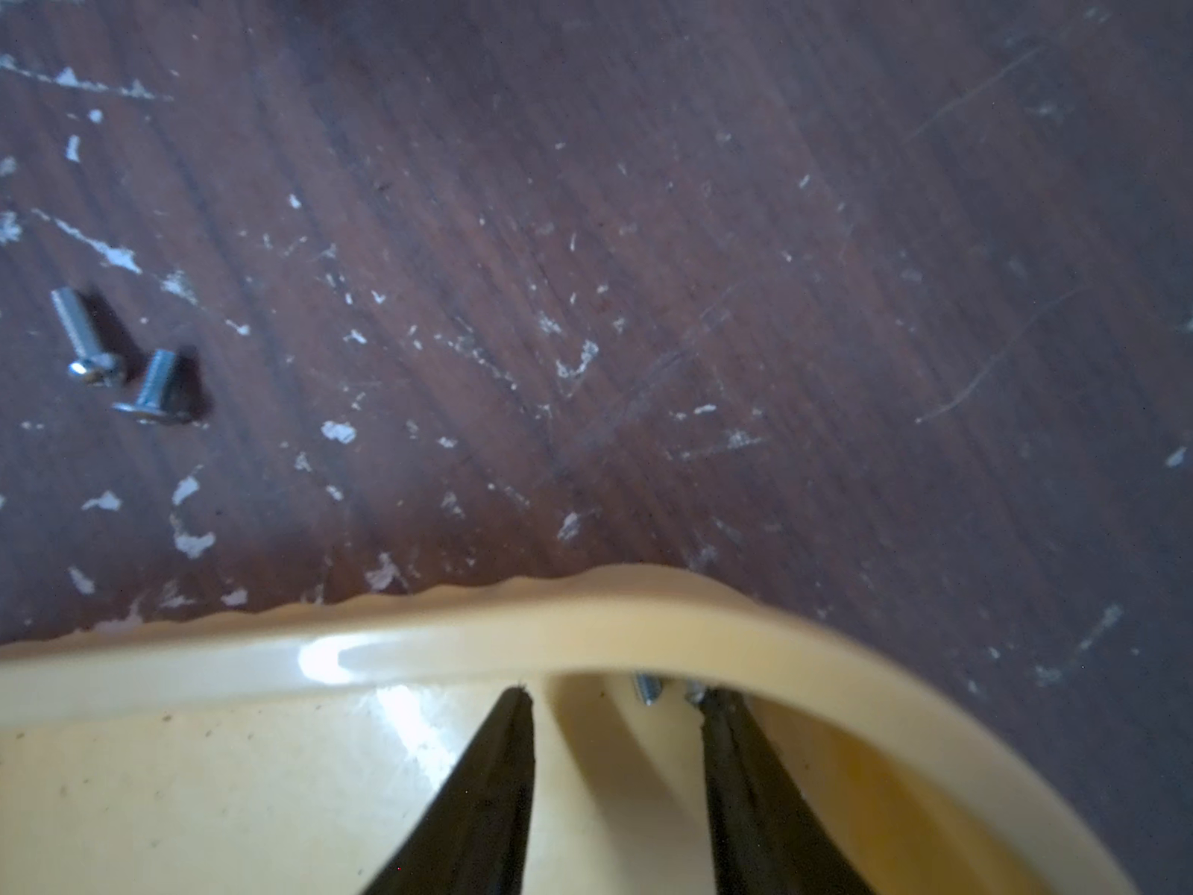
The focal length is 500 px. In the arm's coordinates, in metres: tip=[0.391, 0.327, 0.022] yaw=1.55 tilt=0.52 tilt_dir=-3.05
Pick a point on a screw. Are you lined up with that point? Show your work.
Screw: pixel (95, 368)
Spot straight below the gripper: (614, 704)
Offset right in the image ≈ -0.117 m
Offset up in the image ≈ 0.067 m
Image right, in the arm's axes = (cos(yaw), sin(yaw)) = (cos(1.55), sin(1.55)) = (0.021, 1.000)
Image up, in the arm's axes = (-sin(yaw), cos(yaw)) = (-1.000, 0.021)
Move = offset right × image right + offset up × image up = -0.117 × (0.021, 1.000) + 0.067 × (-1.000, 0.021) = (-0.069, -0.116) m
Target = tip + move = (0.391, 0.327) + (-0.069, -0.116) = (0.322, 0.211) m
Length of the move = √((-0.069)² + (-0.116)²) = 0.135 m
Lined up (within 0.02 m)? 0.135 ≥ 0.02, so no
